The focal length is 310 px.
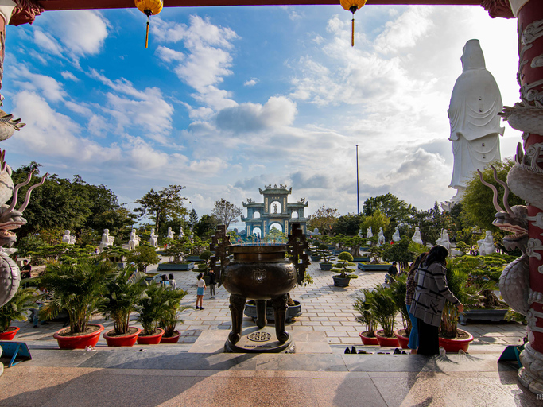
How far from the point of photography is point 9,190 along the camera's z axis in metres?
2.79

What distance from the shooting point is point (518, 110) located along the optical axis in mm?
2638

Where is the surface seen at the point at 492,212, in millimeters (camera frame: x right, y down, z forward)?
(9201, 383, 12871)

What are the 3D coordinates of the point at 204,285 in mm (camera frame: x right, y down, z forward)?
(-1823, 2240, 8346)

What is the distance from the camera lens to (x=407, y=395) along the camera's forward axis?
7.82 ft

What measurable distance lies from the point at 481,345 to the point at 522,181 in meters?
3.68

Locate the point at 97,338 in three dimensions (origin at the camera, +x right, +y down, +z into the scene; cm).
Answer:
(-246, 190, 431)

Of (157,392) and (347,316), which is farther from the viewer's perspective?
(347,316)

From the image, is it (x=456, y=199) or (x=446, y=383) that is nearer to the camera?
(x=446, y=383)

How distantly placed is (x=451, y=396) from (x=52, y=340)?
628cm

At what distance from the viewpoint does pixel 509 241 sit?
279 centimetres

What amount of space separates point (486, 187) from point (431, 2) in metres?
11.4

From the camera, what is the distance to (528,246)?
2.62 metres

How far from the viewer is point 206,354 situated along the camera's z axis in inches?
126

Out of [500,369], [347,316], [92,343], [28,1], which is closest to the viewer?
[500,369]

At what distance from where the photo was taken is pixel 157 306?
472cm

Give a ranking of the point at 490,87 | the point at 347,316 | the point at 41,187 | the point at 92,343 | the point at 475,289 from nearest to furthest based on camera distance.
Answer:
the point at 92,343 < the point at 475,289 < the point at 347,316 < the point at 41,187 < the point at 490,87

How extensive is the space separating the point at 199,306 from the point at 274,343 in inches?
208

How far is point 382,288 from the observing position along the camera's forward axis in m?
4.82

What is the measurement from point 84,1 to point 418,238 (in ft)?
61.4

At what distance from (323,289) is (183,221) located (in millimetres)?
25163

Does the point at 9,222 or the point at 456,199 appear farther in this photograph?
the point at 456,199

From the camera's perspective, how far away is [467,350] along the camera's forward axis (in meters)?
4.11
